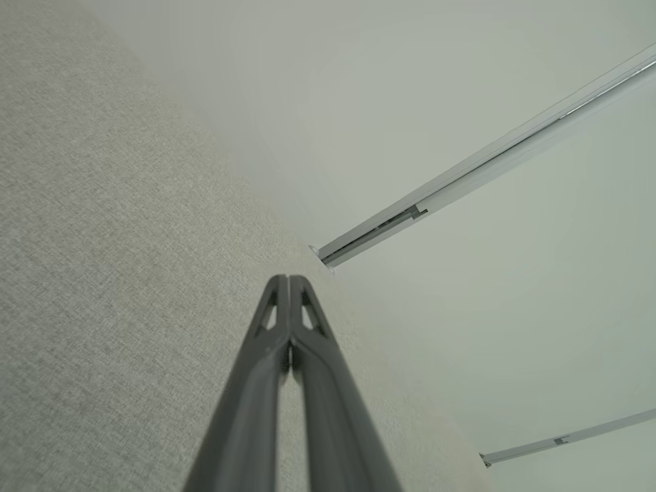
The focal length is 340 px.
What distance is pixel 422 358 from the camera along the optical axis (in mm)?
1036

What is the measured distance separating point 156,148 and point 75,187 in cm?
10.6

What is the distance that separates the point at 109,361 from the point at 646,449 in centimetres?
174.0

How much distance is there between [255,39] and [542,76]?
555 mm

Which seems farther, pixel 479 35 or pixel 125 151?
pixel 479 35

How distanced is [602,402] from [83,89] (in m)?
1.491

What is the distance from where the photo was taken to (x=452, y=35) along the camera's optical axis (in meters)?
0.643

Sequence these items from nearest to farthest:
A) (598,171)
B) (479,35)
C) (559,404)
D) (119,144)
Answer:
1. (119,144)
2. (479,35)
3. (598,171)
4. (559,404)

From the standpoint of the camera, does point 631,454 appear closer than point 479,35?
No

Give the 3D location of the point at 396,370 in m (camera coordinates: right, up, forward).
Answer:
(0.099, -0.181, 0.491)

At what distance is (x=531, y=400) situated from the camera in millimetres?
1095

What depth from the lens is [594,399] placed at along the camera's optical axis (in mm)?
1076

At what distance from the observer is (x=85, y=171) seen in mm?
205

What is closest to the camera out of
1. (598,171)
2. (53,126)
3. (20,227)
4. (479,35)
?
(20,227)

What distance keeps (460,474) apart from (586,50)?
0.762 meters

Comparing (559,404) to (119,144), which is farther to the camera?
(559,404)

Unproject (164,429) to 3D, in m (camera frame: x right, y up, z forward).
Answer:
(-0.084, -0.095, 0.160)

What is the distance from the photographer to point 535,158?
2.431 ft

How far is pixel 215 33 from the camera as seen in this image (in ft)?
2.162

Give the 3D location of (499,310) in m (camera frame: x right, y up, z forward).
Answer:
(0.459, -0.174, 0.930)

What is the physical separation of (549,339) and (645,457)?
749 millimetres

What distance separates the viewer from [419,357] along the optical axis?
103.4 cm

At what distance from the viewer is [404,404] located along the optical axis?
441 millimetres
